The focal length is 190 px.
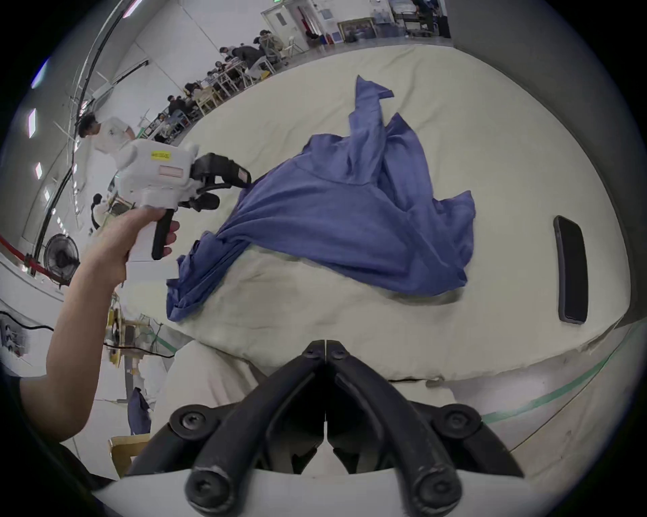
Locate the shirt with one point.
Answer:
(332, 217)

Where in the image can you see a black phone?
(572, 270)

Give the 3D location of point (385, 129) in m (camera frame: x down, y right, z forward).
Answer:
(-0.246, 0.118, 0.298)

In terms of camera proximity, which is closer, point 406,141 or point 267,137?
point 406,141

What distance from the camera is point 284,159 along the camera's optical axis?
0.363 m

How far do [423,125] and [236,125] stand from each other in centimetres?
68.5

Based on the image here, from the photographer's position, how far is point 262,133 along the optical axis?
1.491 feet

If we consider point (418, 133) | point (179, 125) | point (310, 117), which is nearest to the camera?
point (418, 133)

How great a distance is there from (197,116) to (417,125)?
6.509 metres

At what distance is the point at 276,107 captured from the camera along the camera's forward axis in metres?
0.507

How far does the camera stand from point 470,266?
197 millimetres

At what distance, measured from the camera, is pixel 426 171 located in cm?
24.3

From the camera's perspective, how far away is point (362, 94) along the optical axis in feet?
1.180

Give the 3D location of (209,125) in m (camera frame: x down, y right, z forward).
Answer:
(-0.800, -0.687, 0.830)

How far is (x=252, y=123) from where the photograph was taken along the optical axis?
1.716 feet

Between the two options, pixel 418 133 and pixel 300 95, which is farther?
pixel 300 95

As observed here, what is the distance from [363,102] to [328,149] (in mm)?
194

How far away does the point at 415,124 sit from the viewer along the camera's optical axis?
0.917 ft

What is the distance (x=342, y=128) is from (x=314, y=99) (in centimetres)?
23.2
